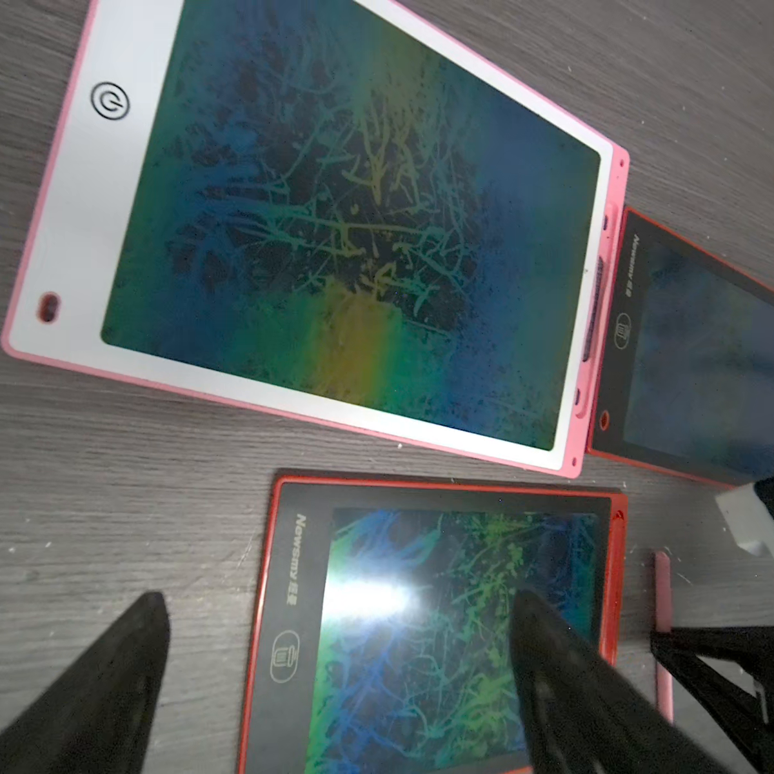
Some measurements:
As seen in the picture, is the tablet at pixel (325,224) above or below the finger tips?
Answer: Above.
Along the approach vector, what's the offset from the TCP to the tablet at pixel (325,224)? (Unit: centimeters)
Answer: 13.8 centimeters.
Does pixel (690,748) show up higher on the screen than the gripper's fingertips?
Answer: No.
